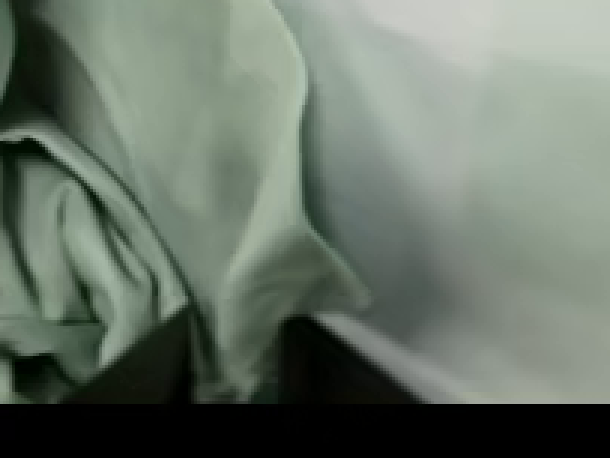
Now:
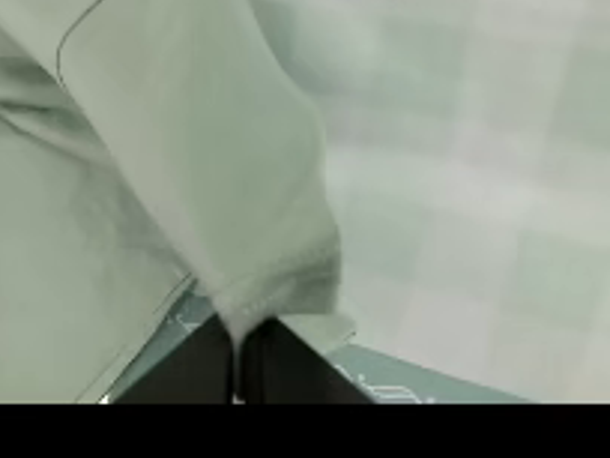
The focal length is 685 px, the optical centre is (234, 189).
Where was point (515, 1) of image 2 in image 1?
out of view
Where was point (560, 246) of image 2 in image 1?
out of view
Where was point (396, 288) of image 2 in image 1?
out of view
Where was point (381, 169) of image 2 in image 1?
out of view
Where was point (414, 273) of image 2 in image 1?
out of view
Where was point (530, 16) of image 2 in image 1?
out of view
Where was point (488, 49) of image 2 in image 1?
out of view
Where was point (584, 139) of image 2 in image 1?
out of view
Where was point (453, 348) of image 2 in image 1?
out of view
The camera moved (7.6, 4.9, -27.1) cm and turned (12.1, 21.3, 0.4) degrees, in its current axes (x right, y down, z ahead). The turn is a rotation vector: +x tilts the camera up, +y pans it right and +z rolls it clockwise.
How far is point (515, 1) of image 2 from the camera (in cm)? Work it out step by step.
In image 1: out of view, so can't triangulate
Depth ≈ 29.5 cm
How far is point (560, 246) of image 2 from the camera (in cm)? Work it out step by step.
In image 1: out of view, so can't triangulate
Depth ≈ 30.8 cm
